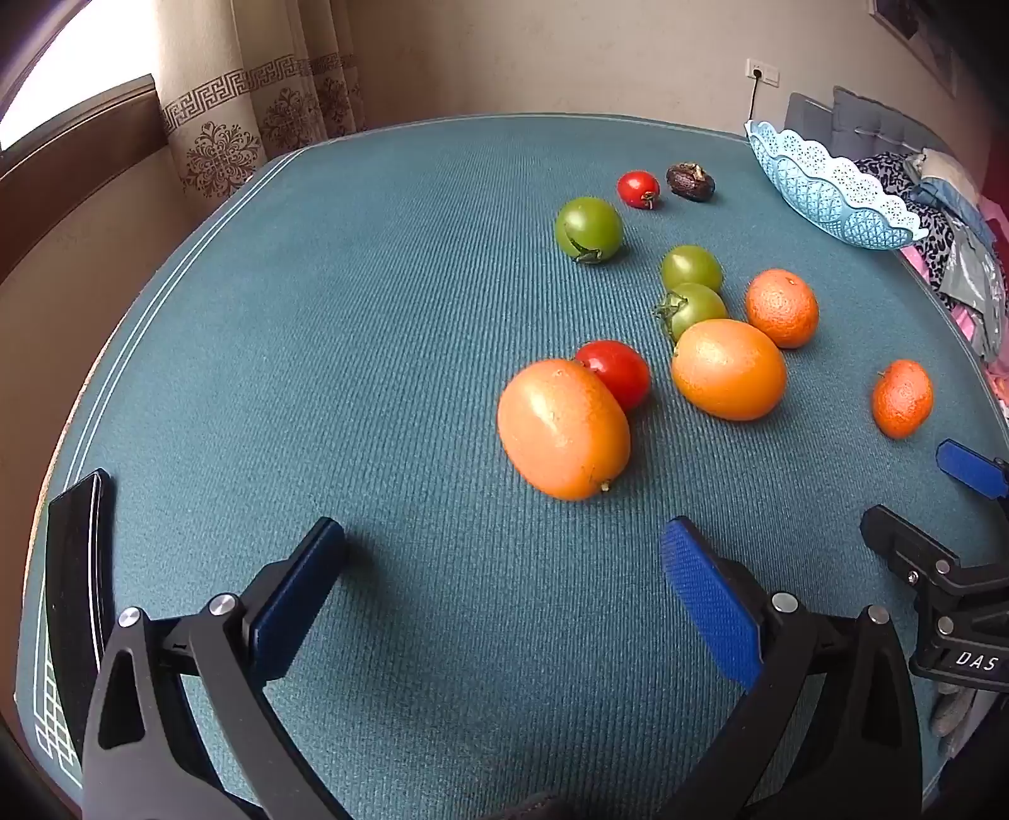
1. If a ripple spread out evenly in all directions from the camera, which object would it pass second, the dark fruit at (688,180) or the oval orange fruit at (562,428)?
the dark fruit
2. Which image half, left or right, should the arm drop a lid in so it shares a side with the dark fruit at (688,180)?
right
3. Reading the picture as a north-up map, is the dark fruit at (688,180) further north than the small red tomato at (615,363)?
yes
